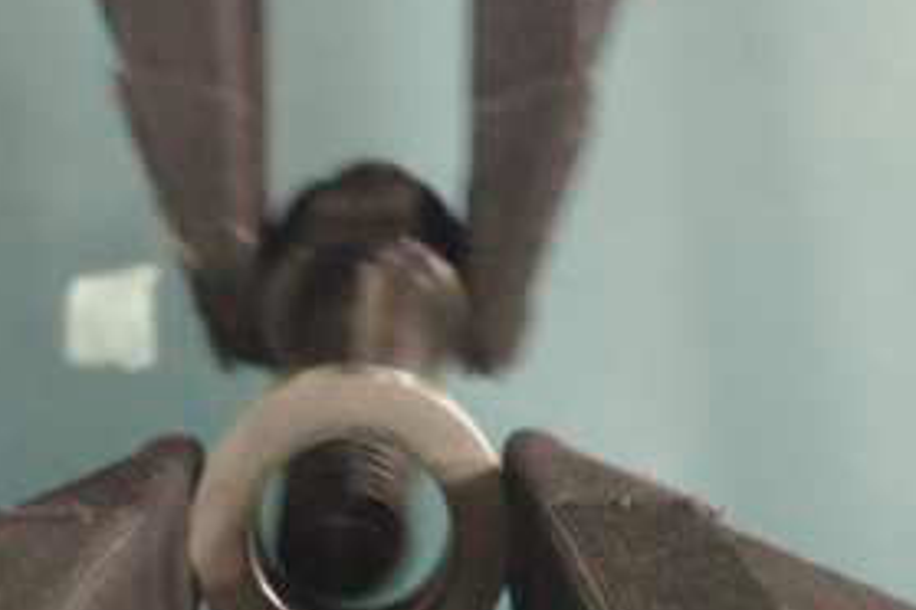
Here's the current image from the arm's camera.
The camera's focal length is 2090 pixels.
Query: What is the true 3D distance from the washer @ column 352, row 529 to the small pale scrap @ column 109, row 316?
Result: About 113 millimetres.
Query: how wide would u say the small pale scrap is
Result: About 12 millimetres.
